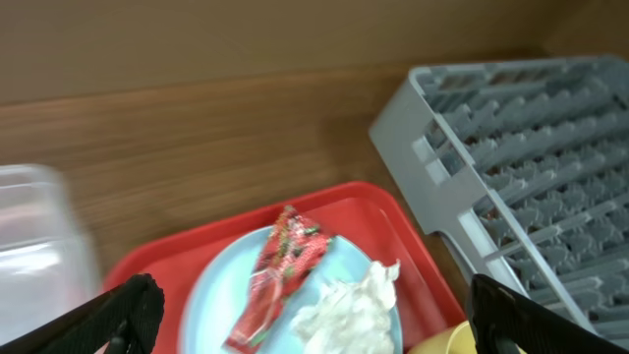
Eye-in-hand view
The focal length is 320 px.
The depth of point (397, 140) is 38.5 centimetres.
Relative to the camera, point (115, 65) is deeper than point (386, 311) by 5.9 centimetres.
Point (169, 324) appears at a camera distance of 25.9 centimetres.
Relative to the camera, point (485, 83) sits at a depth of 44.4 centimetres.
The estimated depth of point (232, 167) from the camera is 35.4 centimetres.
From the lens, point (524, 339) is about 6.9 centimetres away.
